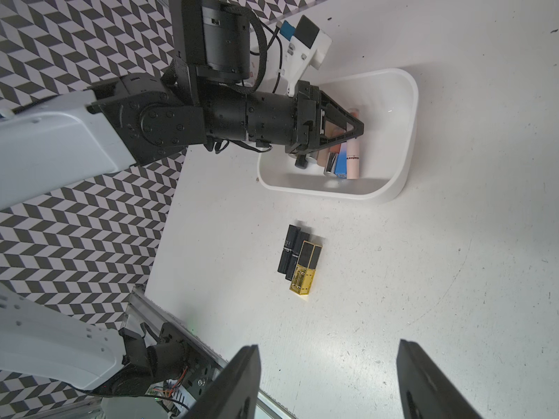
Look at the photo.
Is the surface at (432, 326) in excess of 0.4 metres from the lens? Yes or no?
no
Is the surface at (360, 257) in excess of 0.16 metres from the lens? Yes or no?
yes
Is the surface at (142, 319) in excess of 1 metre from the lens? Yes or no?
no
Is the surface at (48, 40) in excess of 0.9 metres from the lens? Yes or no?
no
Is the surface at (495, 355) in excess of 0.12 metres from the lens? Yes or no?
yes
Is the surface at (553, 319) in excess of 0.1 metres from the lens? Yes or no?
yes
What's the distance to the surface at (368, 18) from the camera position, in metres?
0.405
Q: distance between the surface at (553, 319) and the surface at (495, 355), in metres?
0.061
